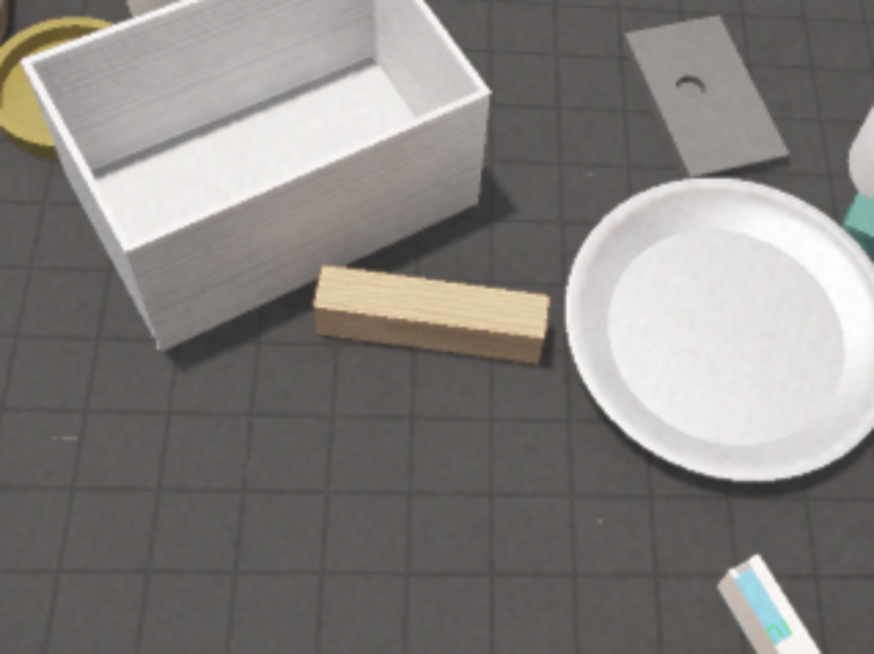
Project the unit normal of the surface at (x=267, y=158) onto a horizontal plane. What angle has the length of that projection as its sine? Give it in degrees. 0
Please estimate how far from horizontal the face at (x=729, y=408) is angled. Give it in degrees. 0
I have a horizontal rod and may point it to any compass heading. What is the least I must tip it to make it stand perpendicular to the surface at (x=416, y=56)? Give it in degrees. 0
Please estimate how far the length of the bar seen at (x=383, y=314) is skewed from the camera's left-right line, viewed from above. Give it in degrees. 8
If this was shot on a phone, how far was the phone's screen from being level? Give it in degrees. 27
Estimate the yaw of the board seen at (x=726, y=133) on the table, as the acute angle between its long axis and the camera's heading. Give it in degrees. 20
